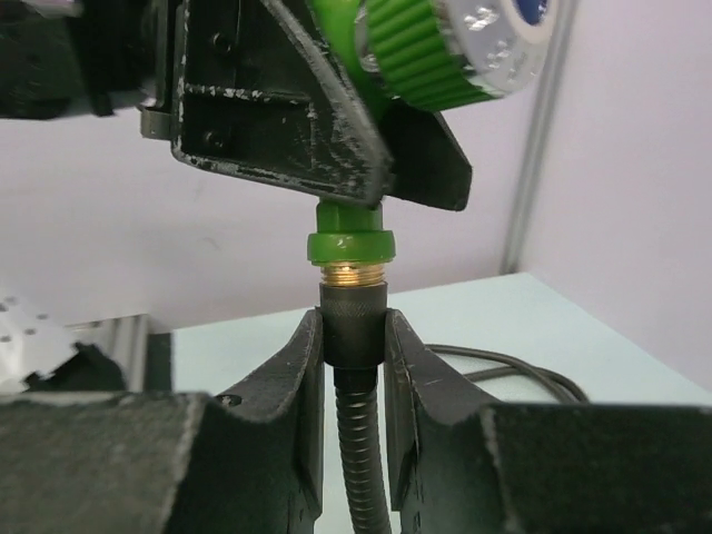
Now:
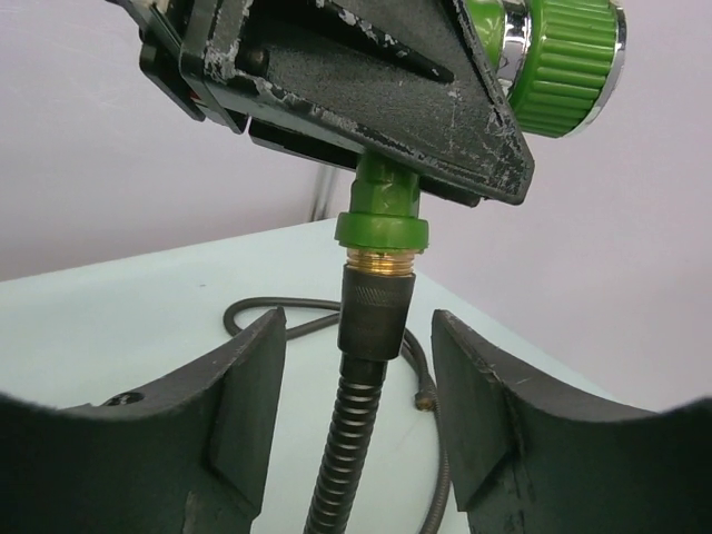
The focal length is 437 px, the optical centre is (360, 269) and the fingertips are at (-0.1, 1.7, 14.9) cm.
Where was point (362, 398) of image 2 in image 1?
[357, 404]
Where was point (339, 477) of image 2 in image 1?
[355, 478]
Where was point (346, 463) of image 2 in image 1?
[357, 465]
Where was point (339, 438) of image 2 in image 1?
[346, 444]
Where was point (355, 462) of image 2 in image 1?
[368, 463]
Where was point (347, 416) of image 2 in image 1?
[347, 423]
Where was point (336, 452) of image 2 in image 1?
[346, 456]
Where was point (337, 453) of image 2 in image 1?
[347, 457]
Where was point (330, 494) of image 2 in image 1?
[354, 493]
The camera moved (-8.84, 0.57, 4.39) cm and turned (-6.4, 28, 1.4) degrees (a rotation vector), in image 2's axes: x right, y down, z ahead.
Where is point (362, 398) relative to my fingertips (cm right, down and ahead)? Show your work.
In image 1: (357, 404)
Lens distortion: small
Without the rotation = (357, 404) rotated by (6.4, -28, -1.4) degrees = (131, 368)
Shift in x = 131 - 362 = -231 px
Pixels from centre = 131 - 360 = -229 px
Depth = (focal length * move right - pixels from centre * move ahead) / shift = (437 * (-8.84) - (-229) * 4.39) / (-231) = (-3863.08 - (-1005.31)) / (-231) = -2857.77 / (-231) = 12.4 cm
Right of the camera = (x - centre x) * depth / focal length = (362 - 360) * 12.4 / 437 = 0.1 cm
Down from the camera = (y - centre y) * depth / focal length = (398 - 269) * 12.4 / 437 = 3.7 cm
From the fingertips = (right, down, depth) - fingertips = (0.1, 3.7, 12.4) - (-0.1, 1.7, 14.9) = (0.2, 2.0, -2.5) cm
Between the fingers? maybe
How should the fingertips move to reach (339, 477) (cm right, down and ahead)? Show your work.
In image 1: (355, 478)
Lens distortion: small
Without the rotation = (355, 478) rotated by (6.4, -28, -1.4) degrees = (133, 446)
Shift in x = 133 - 339 = -206 px
Pixels from centre = 133 - 360 = -227 px
Depth = (focal length * move right - pixels from centre * move ahead) / shift = (437 * (-8.84) - (-227) * 4.39) / (-206) = (-3863.08 - (-996.53)) / (-206) = -2866.55 / (-206) = 13.9 cm
Right of the camera = (x - centre x) * depth / focal length = (339 - 360) * 13.9 / 437 = -0.7 cm
Down from the camera = (y - centre y) * depth / focal length = (477 - 269) * 13.9 / 437 = 6.6 cm
From the fingertips = (right, down, depth) - fingertips = (-0.7, 6.6, 13.9) - (-0.1, 1.7, 14.9) = (-0.6, 4.9, -1.0) cm
Between the fingers? no
